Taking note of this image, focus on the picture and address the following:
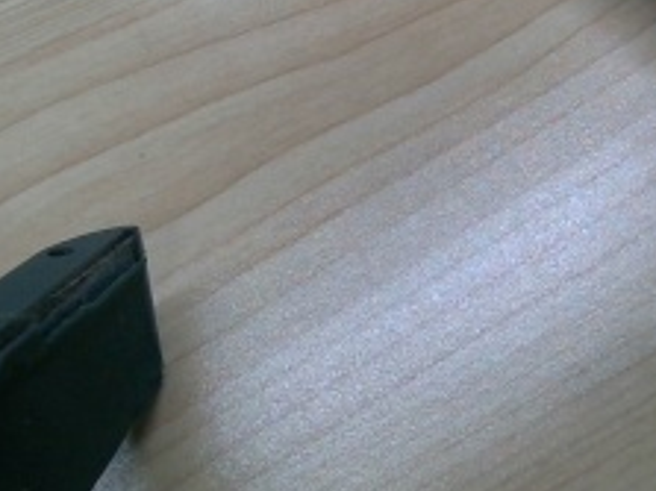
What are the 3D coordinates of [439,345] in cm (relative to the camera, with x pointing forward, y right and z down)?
(9.7, 1.8, 1.6)

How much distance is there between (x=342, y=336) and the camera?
0.100 metres

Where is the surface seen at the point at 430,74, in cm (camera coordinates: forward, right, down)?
(11.8, 1.9, -3.2)

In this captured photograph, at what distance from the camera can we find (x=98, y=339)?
0.077 m

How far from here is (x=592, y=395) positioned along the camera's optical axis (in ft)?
0.299

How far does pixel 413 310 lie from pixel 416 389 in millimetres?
13

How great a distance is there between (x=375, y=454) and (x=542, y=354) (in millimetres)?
30

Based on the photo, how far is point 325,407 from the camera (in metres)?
0.096

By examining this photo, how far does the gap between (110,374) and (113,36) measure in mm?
76

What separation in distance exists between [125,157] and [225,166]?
18mm

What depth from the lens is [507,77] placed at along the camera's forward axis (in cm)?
11.6

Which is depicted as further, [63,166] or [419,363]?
[63,166]

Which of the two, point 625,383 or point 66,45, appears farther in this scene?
point 66,45

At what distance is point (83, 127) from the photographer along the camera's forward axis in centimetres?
12.2

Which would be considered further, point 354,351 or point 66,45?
point 66,45

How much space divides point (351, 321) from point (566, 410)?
36mm

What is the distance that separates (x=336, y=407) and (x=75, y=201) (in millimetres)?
57

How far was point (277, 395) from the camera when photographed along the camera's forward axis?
0.098 m

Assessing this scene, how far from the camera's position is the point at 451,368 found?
0.096 m

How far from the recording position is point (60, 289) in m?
0.072

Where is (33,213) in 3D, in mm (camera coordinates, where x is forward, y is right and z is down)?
(116, -48, -5)
